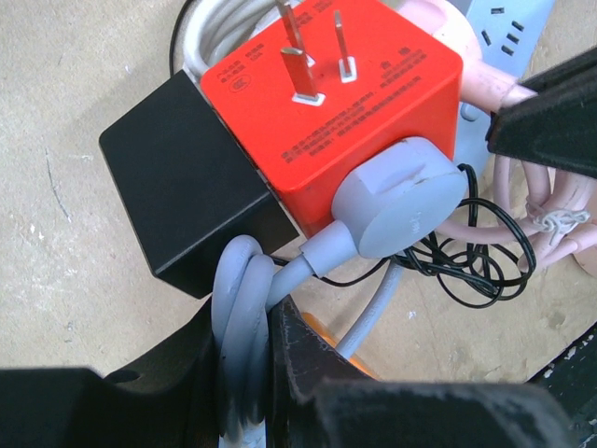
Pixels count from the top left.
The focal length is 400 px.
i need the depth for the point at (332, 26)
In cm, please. 12.0 centimetres
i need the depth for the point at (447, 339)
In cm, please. 25.3 centimetres
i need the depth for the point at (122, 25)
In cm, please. 17.9 centimetres
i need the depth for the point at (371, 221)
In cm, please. 10.5 centimetres
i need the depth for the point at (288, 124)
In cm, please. 11.1 centimetres
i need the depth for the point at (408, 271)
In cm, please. 23.8 centimetres
